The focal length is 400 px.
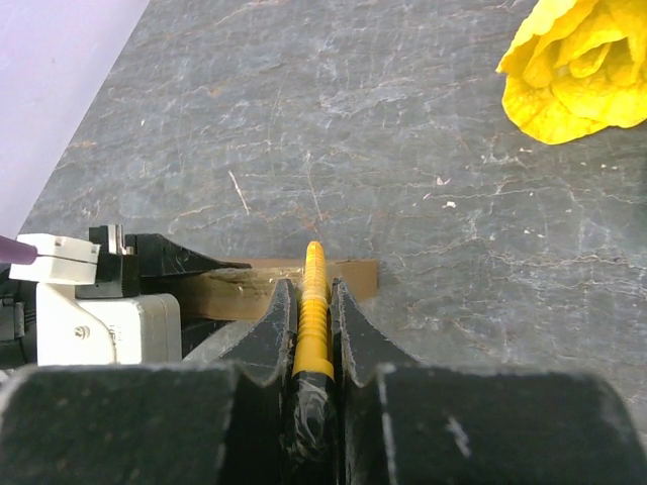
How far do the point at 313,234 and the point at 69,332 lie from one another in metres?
0.265

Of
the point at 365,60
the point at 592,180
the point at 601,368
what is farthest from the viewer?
the point at 365,60

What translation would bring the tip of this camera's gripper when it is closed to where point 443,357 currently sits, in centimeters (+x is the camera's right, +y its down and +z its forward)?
(9.7, 7.0, 15.7)

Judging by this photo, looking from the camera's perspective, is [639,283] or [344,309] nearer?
[344,309]

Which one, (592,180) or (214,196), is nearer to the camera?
(592,180)

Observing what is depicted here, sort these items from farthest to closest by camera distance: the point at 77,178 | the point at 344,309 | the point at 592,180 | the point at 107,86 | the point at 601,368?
the point at 107,86, the point at 77,178, the point at 592,180, the point at 601,368, the point at 344,309

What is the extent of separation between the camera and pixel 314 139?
42.7 cm

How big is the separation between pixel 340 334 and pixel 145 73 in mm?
644

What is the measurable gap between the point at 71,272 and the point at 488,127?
13.50 inches

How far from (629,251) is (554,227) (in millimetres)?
50

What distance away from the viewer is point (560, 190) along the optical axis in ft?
1.024

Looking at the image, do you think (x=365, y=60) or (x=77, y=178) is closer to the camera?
(x=365, y=60)

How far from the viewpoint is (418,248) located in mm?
343

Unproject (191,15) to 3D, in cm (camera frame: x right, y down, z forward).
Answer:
(-20.2, -35.3, 60.6)

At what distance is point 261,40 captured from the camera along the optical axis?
51.8cm

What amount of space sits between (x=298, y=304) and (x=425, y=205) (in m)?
0.255

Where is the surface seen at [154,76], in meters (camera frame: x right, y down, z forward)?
(-0.253, -0.252, 0.591)

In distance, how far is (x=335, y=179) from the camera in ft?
1.313

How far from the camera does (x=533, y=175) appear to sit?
1.065ft

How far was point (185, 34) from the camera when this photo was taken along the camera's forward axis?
23.44 inches

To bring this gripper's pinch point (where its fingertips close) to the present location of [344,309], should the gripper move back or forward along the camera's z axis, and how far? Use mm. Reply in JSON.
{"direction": "back", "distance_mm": 37}

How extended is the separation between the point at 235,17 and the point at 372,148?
330mm

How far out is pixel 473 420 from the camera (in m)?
0.032

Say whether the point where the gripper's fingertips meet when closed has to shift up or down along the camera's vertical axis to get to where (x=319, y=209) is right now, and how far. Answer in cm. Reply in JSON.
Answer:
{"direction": "up", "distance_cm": 5.2}

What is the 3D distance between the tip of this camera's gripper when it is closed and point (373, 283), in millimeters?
196

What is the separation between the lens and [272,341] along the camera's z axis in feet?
0.296

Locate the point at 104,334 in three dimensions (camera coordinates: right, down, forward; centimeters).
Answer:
(-7.6, 3.2, 13.8)
